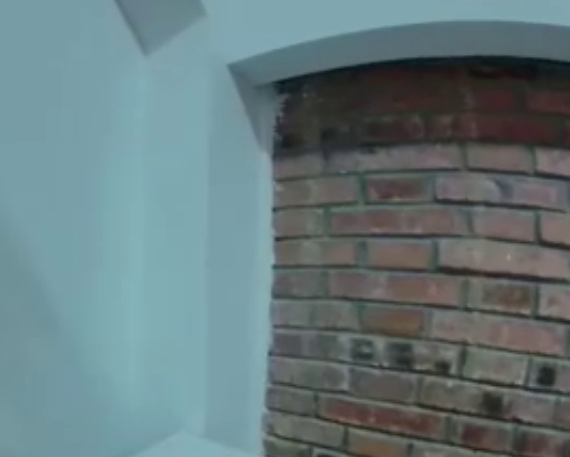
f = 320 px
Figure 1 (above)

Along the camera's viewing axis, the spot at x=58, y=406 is 13.2 inches out.
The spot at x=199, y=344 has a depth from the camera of 18.2 inches.
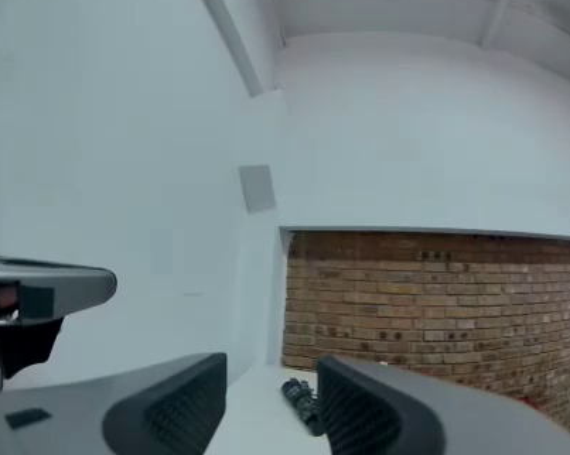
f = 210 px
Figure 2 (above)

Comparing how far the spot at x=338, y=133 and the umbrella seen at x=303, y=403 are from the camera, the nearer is the umbrella seen at x=303, y=403.
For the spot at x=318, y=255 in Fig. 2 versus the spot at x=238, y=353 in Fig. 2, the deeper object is the spot at x=318, y=255 in Fig. 2.
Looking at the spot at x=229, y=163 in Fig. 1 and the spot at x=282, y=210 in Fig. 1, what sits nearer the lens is the spot at x=229, y=163 in Fig. 1.
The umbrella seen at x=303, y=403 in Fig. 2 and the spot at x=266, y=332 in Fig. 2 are 17.1 inches apart.
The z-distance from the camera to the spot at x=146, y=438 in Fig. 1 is 17.9 inches.
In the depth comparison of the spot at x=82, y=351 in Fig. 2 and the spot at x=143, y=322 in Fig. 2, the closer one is the spot at x=82, y=351 in Fig. 2.
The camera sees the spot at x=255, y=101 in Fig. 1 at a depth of 27.5 inches.
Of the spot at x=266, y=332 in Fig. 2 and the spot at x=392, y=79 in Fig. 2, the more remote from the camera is the spot at x=392, y=79 in Fig. 2.
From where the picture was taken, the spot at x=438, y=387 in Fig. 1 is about 20.6 inches away.
